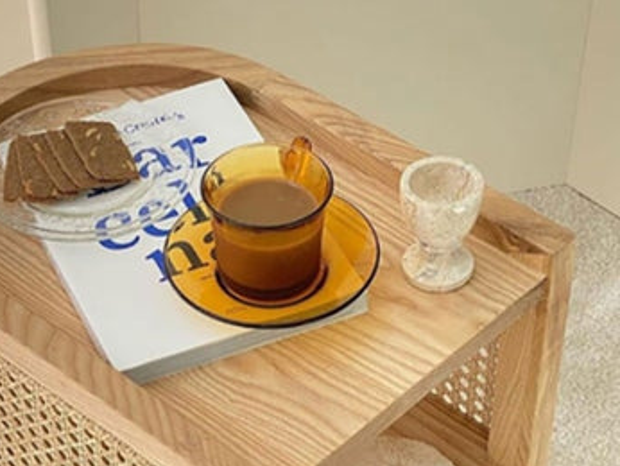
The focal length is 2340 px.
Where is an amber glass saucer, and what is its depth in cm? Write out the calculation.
Position in the image: (305, 307)
Edge pixels: (169, 275), (377, 264)
Span in pixels = √((377 - 169)² + (275 - 264)²) = 208 px
Actual span ≈ 13.2 cm
Distance from the camera = focal length · actual span / span in pixels = 2340 · 13.2 / 208 = 148.5 cm
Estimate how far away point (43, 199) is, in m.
1.562
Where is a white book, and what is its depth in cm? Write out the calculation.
Position in the image: (137, 255)
Edge pixels: (137, 380), (205, 83)
Span in pixels = √((205 - 137)² + (380 - 83)²) = 305 px
Actual span ≈ 19.5 cm
Distance from the camera = focal length · actual span / span in pixels = 2340 · 19.5 / 305 = 149.6 cm
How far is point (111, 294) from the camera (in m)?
1.489
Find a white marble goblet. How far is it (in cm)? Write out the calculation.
Position in the image: (439, 221)
Edge pixels: (436, 291), (443, 156)
Span in pixels = √((443 - 436)² + (291 - 156)²) = 135 px
Actual span ≈ 8.5 cm
Distance from the camera = focal length · actual span / span in pixels = 2340 · 8.5 / 135 = 147.3 cm
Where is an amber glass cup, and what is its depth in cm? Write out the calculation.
Position in the image: (267, 219)
Edge pixels: (267, 144), (269, 303)
Span in pixels = √((269 - 267)² + (303 - 144)²) = 159 px
Actual span ≈ 10.0 cm
Distance from the camera = focal length · actual span / span in pixels = 2340 · 10.0 / 159 = 147.2 cm
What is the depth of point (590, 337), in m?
2.233
